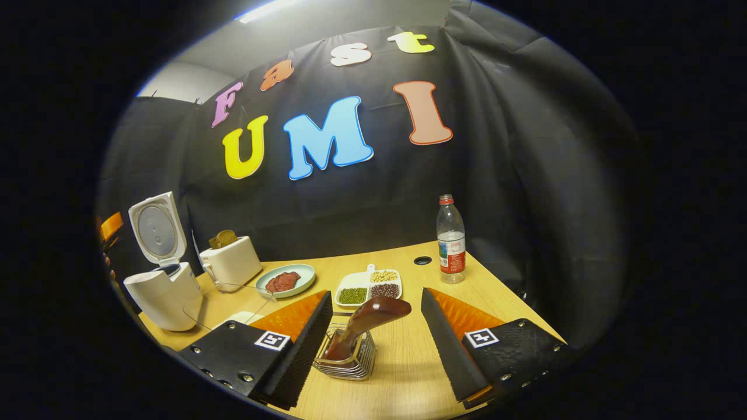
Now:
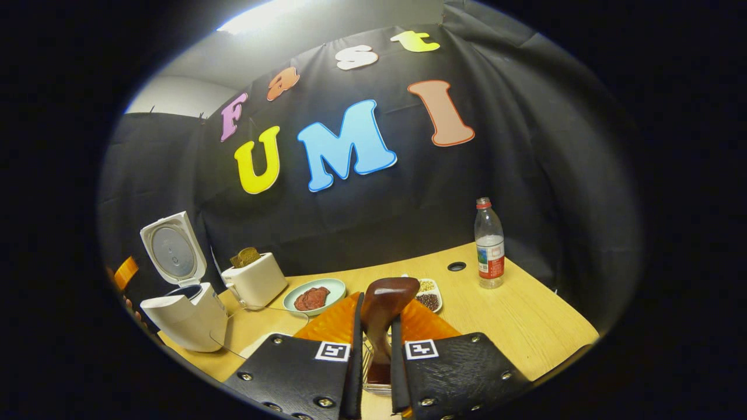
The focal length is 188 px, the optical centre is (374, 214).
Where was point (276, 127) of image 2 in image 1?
[265, 116]
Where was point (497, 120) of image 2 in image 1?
[478, 123]
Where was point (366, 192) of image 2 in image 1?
[342, 183]
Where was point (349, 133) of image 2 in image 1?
[331, 127]
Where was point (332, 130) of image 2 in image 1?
[316, 122]
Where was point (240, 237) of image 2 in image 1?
[221, 219]
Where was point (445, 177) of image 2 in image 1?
[419, 174]
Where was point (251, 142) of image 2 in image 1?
[239, 129]
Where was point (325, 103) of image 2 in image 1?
[313, 96]
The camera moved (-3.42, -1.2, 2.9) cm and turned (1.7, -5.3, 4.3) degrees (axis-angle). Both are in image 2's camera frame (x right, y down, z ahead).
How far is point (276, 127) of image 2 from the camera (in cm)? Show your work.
Same point in image 1: (265, 116)
Lens distortion: too large to triangulate
Depth ~ 66.4 cm
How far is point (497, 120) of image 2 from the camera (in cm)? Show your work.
Same point in image 1: (478, 123)
Lens distortion: too large to triangulate
Depth ~ 46.3 cm
